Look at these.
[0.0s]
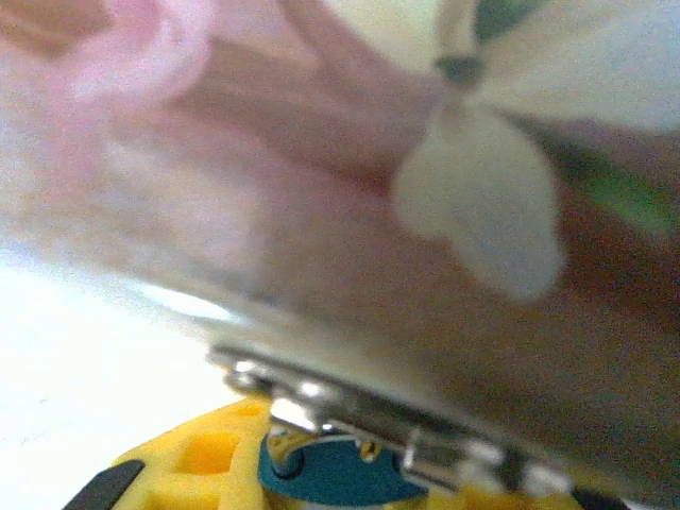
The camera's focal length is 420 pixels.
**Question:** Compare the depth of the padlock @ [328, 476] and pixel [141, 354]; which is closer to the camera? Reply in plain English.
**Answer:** The padlock @ [328, 476] is nearer.

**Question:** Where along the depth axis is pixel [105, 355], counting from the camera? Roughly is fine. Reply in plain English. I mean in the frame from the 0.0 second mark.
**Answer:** Pixel [105, 355] sits about 113 millimeters away.

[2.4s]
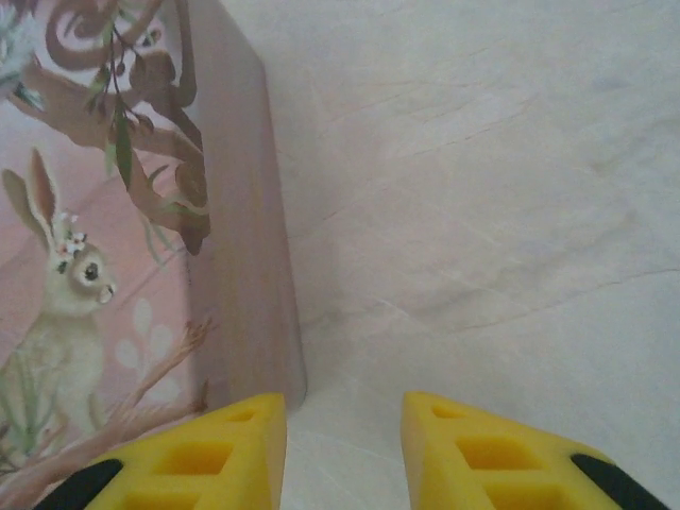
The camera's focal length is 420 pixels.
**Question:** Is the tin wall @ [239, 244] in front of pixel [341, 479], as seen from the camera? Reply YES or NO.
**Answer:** YES

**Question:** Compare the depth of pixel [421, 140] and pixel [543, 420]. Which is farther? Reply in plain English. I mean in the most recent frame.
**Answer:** Probably pixel [421, 140].

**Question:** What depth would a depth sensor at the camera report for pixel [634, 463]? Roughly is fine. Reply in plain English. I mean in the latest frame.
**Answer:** I'd say 145 millimeters.

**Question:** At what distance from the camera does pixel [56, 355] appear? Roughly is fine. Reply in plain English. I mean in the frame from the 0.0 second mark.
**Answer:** Around 115 millimeters.

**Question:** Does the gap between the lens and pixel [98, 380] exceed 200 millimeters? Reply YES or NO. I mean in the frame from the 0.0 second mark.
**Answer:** NO

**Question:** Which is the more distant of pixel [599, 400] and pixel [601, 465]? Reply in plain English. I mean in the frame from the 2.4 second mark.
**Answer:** That would be pixel [599, 400].

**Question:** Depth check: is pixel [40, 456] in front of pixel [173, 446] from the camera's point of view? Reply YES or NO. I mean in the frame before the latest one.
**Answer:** NO

